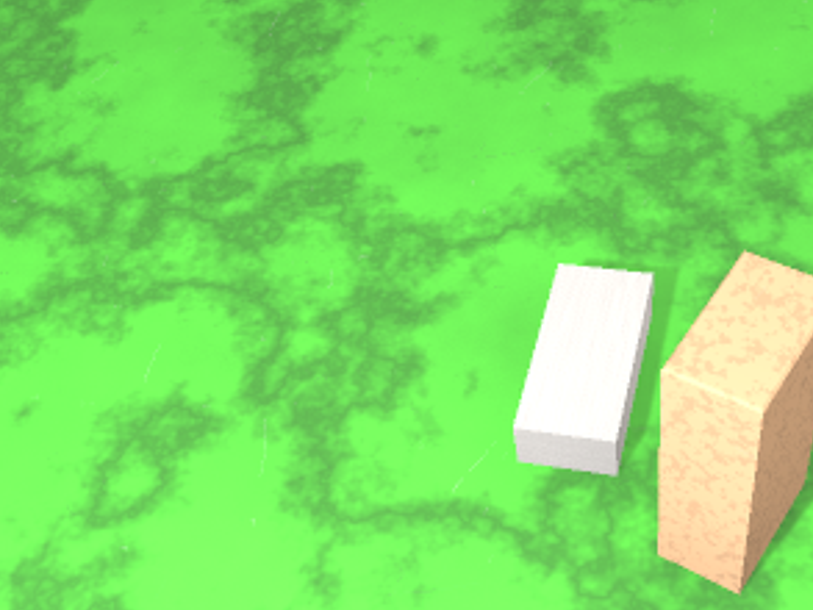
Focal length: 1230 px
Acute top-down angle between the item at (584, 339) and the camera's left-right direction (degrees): 74
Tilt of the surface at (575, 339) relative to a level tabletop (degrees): 0
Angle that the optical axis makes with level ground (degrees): 48
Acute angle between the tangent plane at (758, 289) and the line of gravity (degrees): 90
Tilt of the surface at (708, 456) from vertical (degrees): 0
